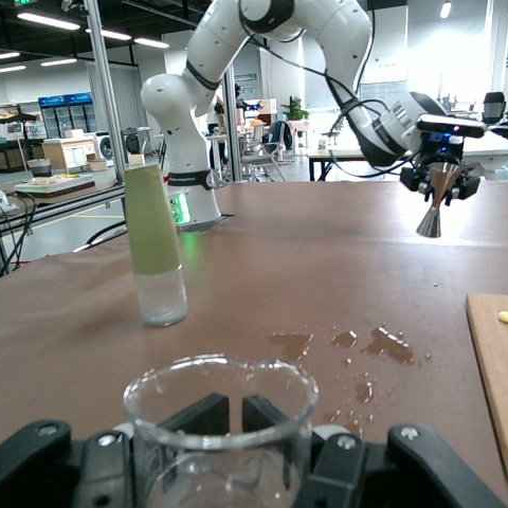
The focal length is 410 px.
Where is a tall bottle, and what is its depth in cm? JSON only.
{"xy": [152, 237], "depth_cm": 57.7}
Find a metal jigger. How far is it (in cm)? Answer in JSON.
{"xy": [445, 174], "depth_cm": 73.2}
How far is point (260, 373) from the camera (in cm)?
15.8
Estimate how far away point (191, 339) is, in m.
0.576
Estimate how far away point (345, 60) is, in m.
0.847
